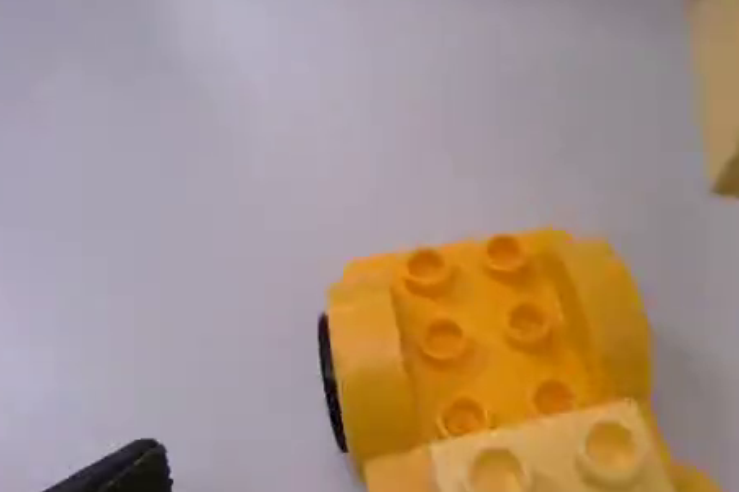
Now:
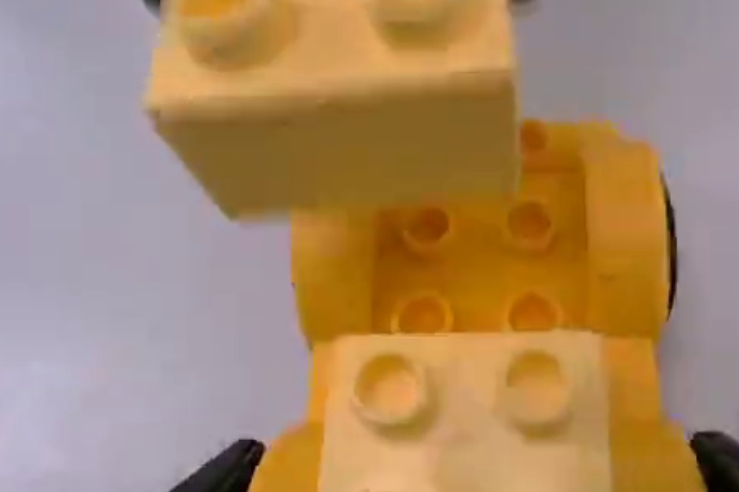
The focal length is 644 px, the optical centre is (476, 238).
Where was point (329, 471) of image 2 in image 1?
moved
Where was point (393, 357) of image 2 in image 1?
moved
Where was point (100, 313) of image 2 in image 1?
out of view
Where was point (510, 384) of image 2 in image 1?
moved
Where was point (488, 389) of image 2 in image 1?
moved
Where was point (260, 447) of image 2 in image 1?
on the gripper
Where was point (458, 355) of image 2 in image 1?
moved
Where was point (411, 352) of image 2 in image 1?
moved
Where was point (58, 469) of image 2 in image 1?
out of view
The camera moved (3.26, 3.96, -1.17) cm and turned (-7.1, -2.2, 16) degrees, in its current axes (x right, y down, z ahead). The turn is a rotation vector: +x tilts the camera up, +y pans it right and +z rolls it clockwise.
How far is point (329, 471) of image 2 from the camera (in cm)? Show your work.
Match in image 1: it moved, so can't triangulate
Estimated depth ≈ 7.2 cm
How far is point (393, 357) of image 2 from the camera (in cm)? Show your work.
Match in image 1: it moved, so can't triangulate
Estimated depth ≈ 7.6 cm
